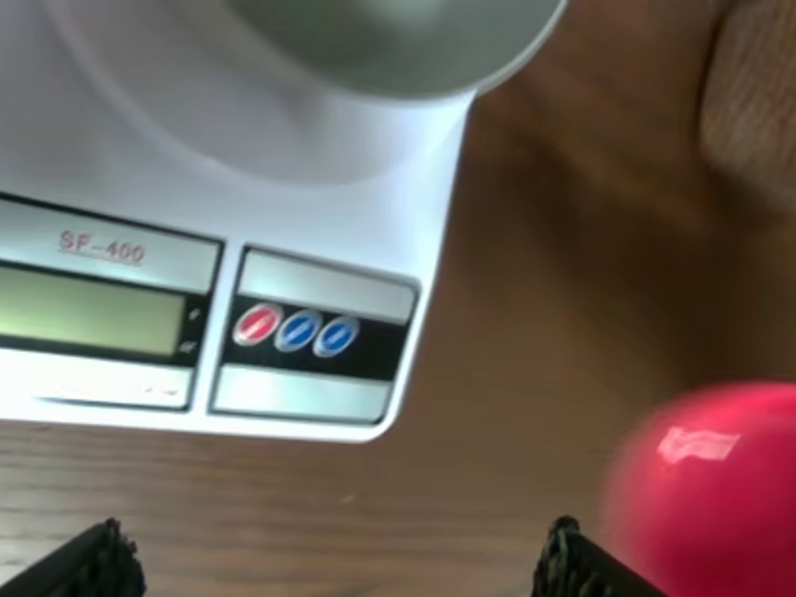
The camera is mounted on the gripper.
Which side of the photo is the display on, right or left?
left
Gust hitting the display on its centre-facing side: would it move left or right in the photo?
left
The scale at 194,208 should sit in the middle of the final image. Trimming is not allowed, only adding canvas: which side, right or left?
left
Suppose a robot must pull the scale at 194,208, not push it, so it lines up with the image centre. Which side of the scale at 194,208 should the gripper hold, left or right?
right
